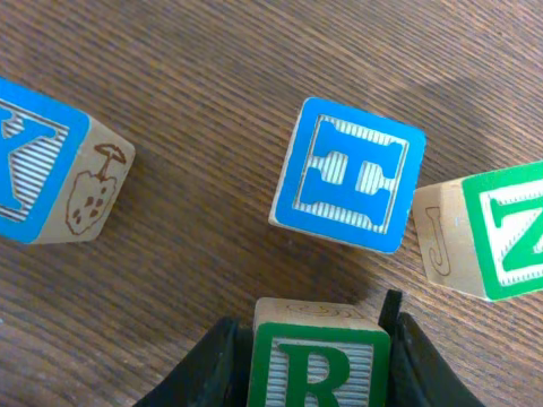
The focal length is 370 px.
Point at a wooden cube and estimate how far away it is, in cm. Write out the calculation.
Pixel: (502, 230)
Opposite edges: (489, 171), (517, 295)
Size in the image = √((517 − 489)² + (295 − 171)²) = 127 px
Actual size ≈ 3.0 cm
Distance = focal length × actual size ÷ size in the image = 370 × 3.0 ÷ 127 = 8.7 cm
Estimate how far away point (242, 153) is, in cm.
11.2
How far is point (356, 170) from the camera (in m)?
0.083
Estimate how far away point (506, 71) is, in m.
0.122
